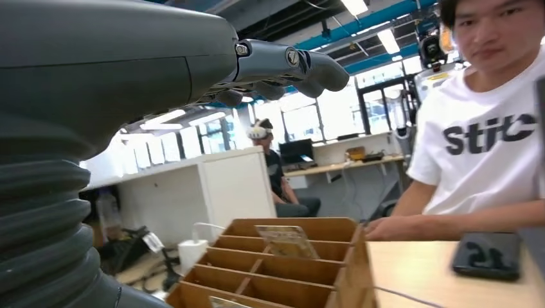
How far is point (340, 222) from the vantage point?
0.304 meters

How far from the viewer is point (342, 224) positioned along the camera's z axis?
0.303 metres

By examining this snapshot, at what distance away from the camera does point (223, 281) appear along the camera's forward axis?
1.060 ft
